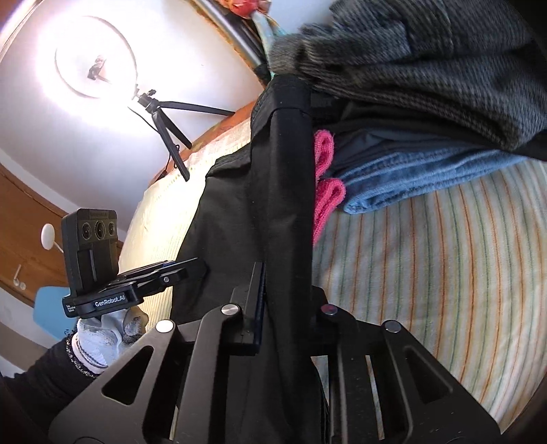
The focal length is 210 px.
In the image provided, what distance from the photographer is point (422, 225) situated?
10.8cm

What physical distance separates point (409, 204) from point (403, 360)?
3.98 inches

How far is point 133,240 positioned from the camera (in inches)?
19.20

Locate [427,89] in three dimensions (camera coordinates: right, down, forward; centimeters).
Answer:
(6.5, -5.4, 6.0)

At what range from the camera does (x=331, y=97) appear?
0.111 meters

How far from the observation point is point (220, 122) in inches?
17.14

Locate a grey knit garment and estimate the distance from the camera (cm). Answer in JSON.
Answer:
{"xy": [427, 68], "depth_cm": 5.6}

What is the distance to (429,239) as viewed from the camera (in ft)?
0.331

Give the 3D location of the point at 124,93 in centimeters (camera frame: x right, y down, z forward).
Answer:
(-28.6, -23.6, 27.4)

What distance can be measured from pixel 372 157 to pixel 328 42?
7.1cm

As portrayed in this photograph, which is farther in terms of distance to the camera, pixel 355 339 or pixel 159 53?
pixel 159 53

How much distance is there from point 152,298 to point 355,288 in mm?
295

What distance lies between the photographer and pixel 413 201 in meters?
0.117

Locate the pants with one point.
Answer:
[246,212]

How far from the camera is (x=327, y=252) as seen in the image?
0.143 meters

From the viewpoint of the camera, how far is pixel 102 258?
0.170 m

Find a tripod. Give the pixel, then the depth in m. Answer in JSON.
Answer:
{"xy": [164, 115], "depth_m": 0.363}

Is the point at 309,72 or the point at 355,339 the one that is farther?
the point at 309,72

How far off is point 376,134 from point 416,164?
31mm

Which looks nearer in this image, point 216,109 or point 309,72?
point 309,72
